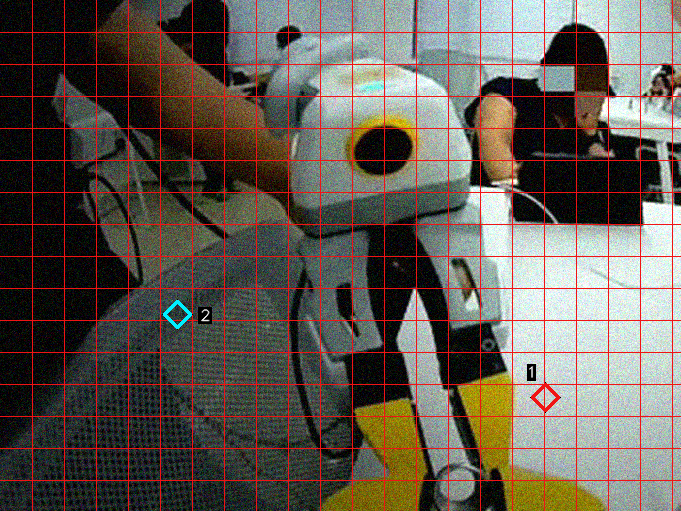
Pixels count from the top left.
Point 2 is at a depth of 265 mm.
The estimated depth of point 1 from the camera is 330 mm.
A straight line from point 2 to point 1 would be 289 mm long.
